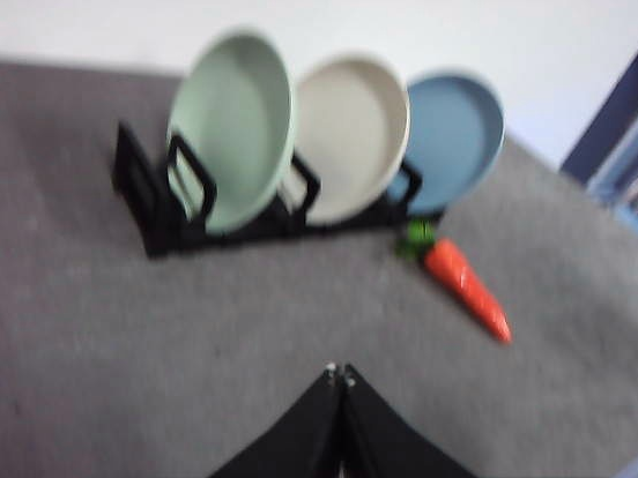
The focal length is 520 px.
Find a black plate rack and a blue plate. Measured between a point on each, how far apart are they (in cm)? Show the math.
Black plate rack: pixel (151, 195), depth: about 50.8 cm
Blue plate: pixel (454, 137), depth: about 68.5 cm
Offset across the image: about 34.7 cm
Depth offset = 68.5 - 50.8 = 17.7 cm
Distance = sqrt(offset across the image^2 + depth offset^2) = sqrt(34.7^2 + 17.7^2) = 39.0 cm
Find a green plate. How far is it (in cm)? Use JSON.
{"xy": [232, 127], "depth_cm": 54.7}
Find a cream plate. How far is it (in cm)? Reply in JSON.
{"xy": [354, 132], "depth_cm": 60.0}
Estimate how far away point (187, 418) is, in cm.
39.4
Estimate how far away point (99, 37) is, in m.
0.729
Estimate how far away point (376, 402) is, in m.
0.109
